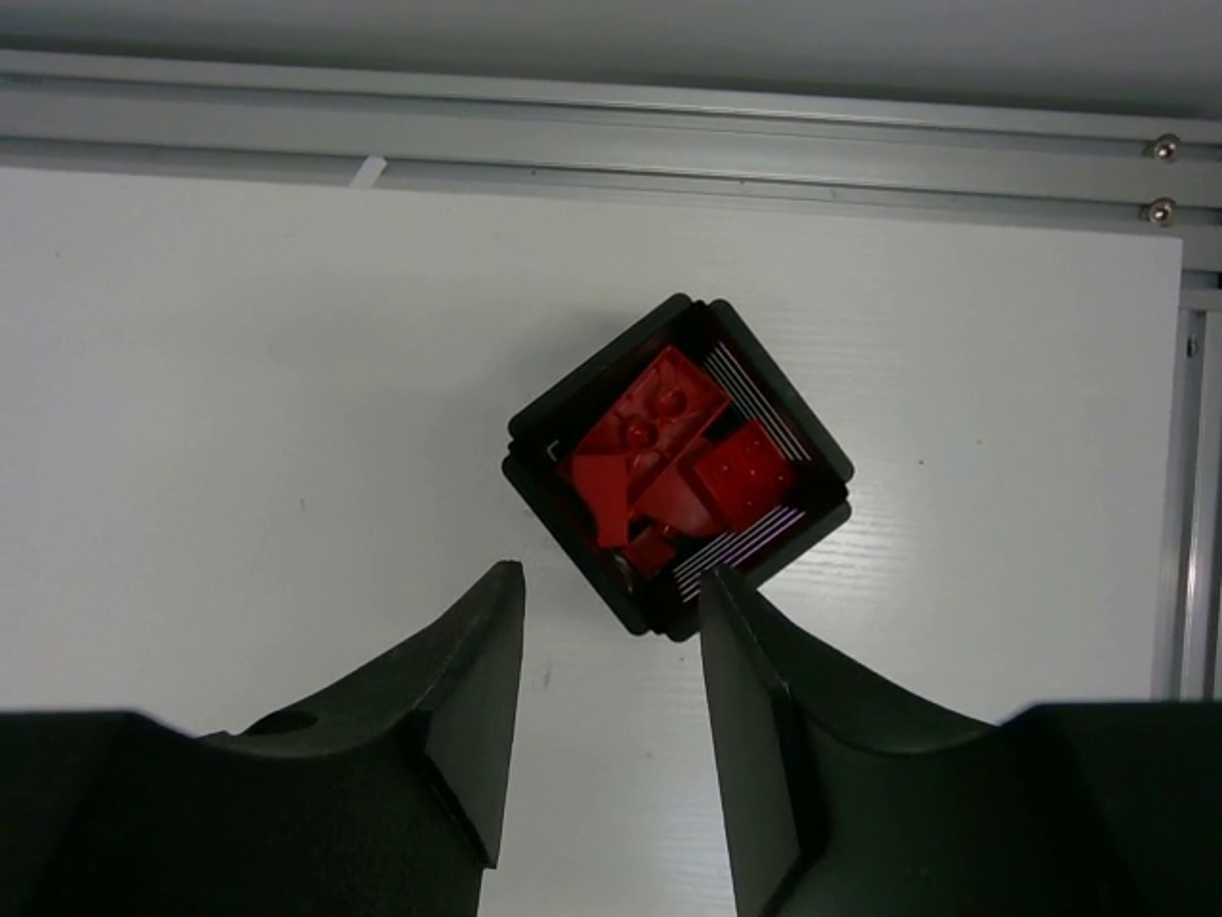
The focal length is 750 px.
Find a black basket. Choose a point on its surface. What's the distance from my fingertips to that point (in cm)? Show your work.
Where the fingertips would meet: at (610, 577), depth ≈ 14.9 cm
Black basket: at (711, 335), depth ≈ 24.5 cm
Ahead = object depth − fingertip depth = 24.5 − 14.9 = 9.6 cm
Right of the fingertips ≈ 3.1 cm
Down from the fingertips ≈ -6.5 cm
Straight-line distance = √(ahead² + right² + down²) = √(9.6² + 3.1² + (-6.5)²) = 12.0 cm
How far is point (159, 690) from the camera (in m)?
0.338
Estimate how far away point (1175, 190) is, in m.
0.349
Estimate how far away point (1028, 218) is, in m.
0.351
